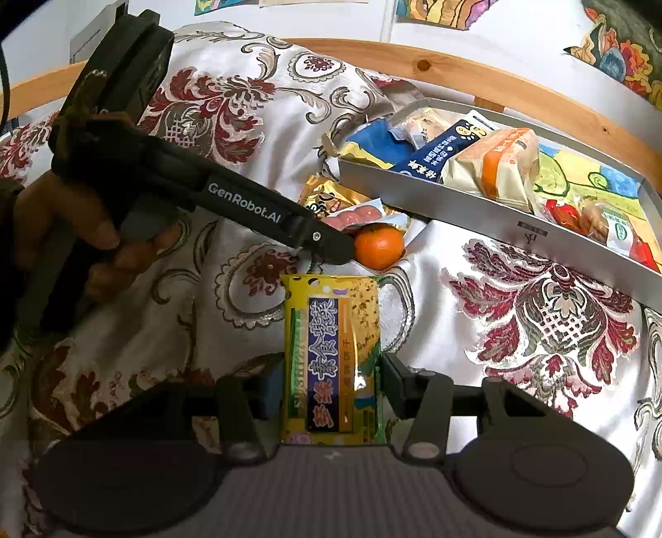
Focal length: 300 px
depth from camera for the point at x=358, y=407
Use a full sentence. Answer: The estimated depth of the point at x=358, y=407 from the camera is 12 centimetres.
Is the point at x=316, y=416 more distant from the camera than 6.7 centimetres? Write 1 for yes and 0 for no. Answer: 1
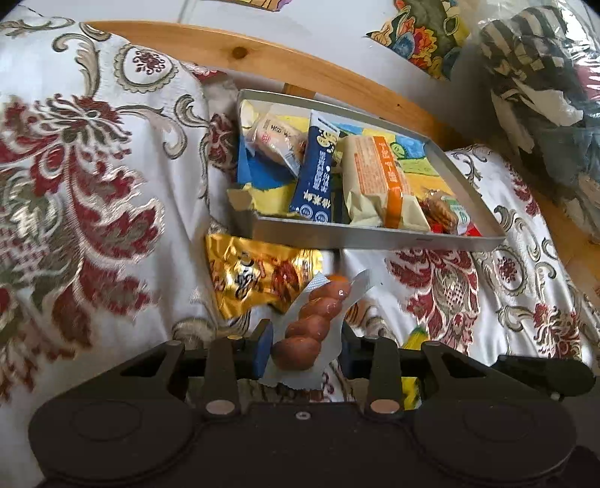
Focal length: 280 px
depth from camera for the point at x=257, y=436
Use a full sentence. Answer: The estimated depth of the point at x=257, y=436 from the camera is 5 centimetres.
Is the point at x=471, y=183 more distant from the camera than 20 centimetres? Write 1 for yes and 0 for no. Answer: 1
